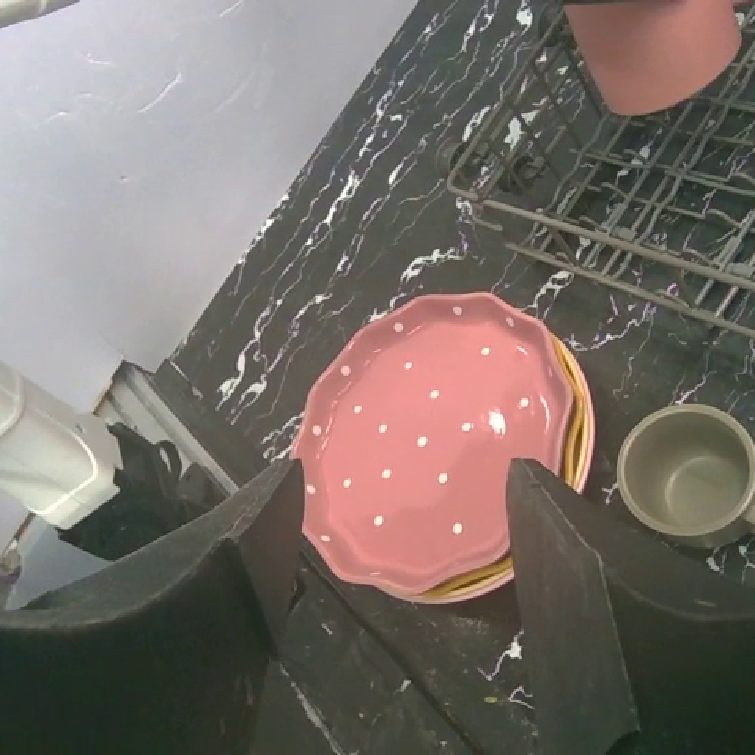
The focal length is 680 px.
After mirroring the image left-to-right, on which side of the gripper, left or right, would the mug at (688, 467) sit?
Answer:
left
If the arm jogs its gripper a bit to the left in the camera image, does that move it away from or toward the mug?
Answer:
away from
